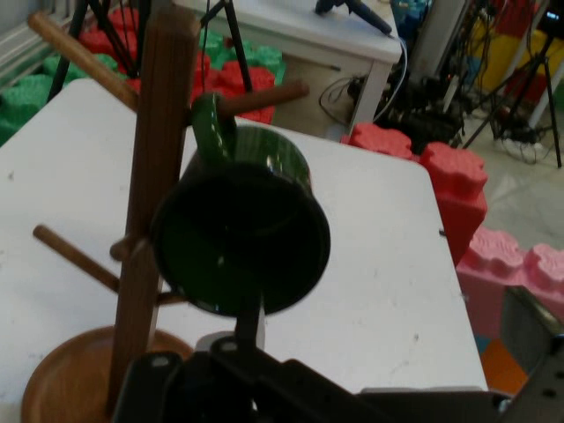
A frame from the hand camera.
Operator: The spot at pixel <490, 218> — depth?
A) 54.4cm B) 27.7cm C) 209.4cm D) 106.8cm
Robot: C) 209.4cm
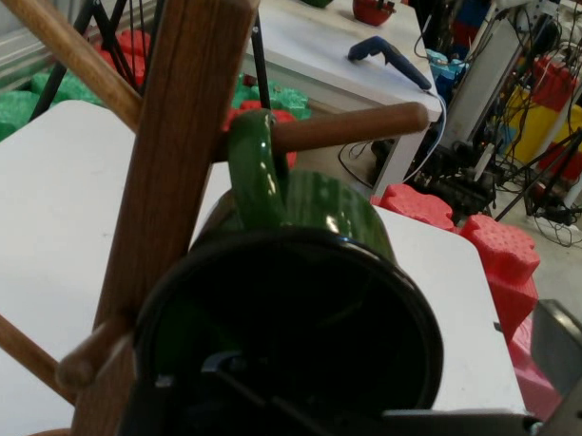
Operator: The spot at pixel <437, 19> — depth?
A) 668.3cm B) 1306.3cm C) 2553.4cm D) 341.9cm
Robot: D) 341.9cm
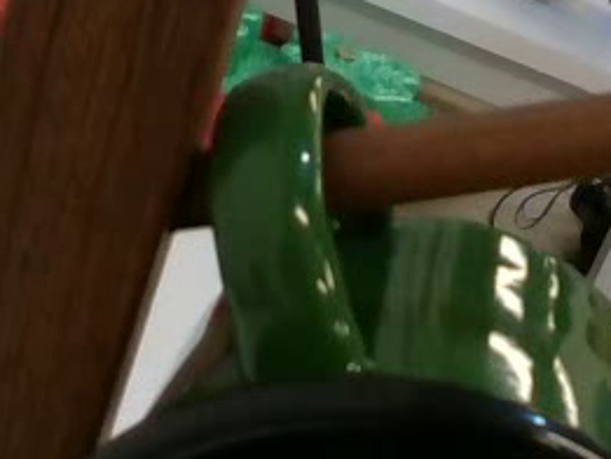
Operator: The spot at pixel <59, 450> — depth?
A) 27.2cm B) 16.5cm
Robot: B) 16.5cm
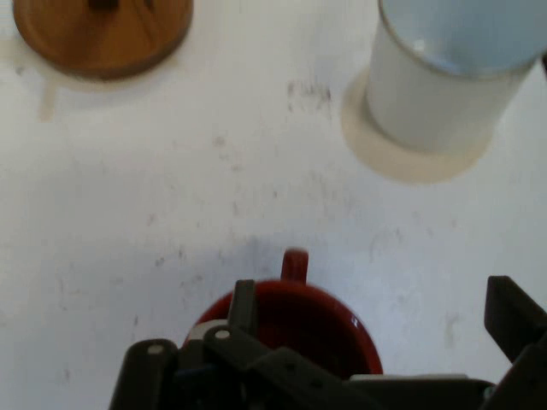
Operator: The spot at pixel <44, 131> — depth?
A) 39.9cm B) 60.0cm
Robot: A) 39.9cm
